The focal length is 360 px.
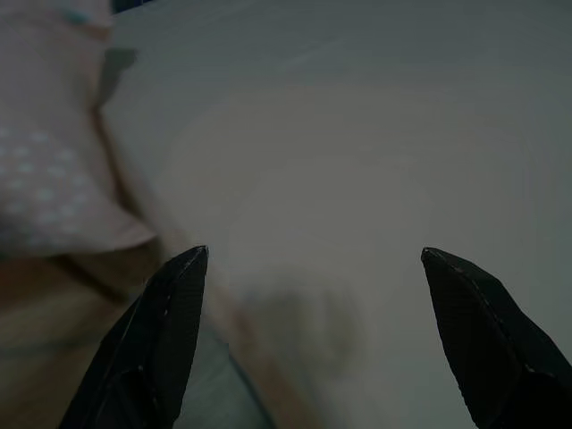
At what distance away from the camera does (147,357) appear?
70 millimetres

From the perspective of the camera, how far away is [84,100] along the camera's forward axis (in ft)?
1.513

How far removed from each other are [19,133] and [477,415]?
1.417 feet

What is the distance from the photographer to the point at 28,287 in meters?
0.883

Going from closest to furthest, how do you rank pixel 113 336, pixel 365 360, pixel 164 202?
pixel 113 336, pixel 365 360, pixel 164 202

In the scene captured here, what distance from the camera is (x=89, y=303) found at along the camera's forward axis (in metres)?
0.890

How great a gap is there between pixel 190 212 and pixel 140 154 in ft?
0.409

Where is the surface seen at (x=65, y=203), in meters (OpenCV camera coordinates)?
(-0.226, -0.009, 0.369)

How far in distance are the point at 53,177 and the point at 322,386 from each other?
0.333 m

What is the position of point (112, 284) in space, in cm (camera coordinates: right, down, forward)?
(-36.4, 15.3, 75.5)

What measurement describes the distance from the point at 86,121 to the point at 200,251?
0.407 meters

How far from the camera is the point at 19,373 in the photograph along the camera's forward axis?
0.844 metres

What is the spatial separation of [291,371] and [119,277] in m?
0.446

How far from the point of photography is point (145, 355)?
0.229ft

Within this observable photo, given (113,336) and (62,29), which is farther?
(62,29)

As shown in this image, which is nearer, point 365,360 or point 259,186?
point 365,360

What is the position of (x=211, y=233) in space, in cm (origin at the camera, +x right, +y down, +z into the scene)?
(-8.4, 2.5, 40.6)

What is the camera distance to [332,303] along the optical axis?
359 millimetres

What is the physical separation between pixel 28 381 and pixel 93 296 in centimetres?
22.2

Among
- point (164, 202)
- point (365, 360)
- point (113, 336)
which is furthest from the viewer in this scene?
point (164, 202)

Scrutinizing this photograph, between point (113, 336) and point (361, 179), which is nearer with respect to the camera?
point (113, 336)

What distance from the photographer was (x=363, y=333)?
0.341m

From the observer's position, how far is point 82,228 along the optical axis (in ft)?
1.258
